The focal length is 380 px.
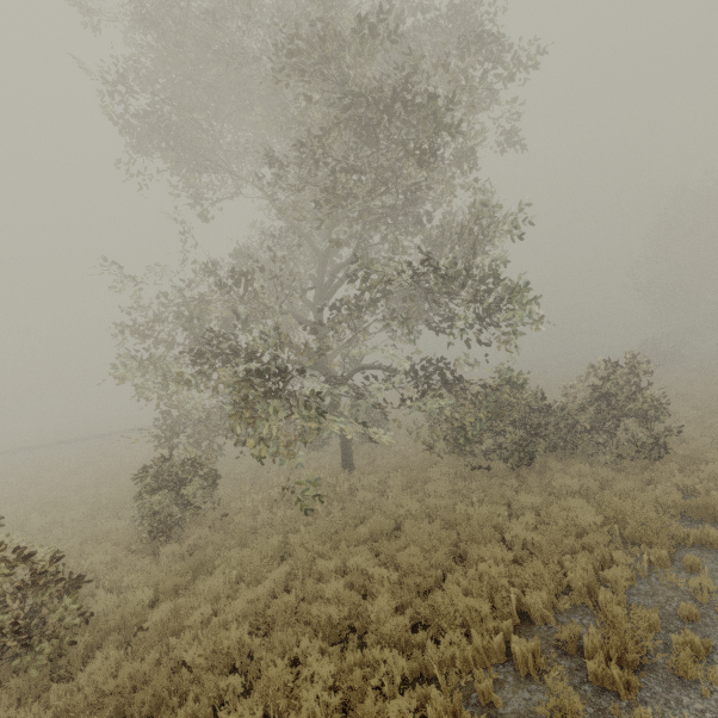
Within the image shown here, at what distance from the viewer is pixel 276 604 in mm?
6945

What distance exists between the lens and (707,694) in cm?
458

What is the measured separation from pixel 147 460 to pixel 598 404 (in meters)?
21.4

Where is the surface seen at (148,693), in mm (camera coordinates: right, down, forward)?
(-2870, 4573, 5264)

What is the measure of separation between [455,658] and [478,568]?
1.71 metres

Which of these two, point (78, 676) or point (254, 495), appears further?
point (254, 495)

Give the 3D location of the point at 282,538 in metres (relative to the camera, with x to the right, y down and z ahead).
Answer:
(-2.11, 4.95, 10.55)

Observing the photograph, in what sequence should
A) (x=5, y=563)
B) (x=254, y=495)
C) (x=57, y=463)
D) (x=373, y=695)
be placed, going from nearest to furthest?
(x=373, y=695) → (x=5, y=563) → (x=254, y=495) → (x=57, y=463)

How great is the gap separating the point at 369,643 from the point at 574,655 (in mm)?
3023

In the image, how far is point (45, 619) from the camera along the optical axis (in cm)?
677

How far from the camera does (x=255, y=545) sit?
29.9 ft

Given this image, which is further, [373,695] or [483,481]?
[483,481]

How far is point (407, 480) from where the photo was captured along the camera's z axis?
1319 cm

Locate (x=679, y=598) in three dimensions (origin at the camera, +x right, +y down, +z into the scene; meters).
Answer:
(5.30, 3.96, 6.28)

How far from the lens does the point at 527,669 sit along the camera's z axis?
5292mm

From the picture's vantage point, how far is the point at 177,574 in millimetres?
9008

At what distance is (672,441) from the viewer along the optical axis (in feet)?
46.1

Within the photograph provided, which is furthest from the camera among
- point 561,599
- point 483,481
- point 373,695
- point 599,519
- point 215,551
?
point 483,481

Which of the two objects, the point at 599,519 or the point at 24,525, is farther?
the point at 24,525
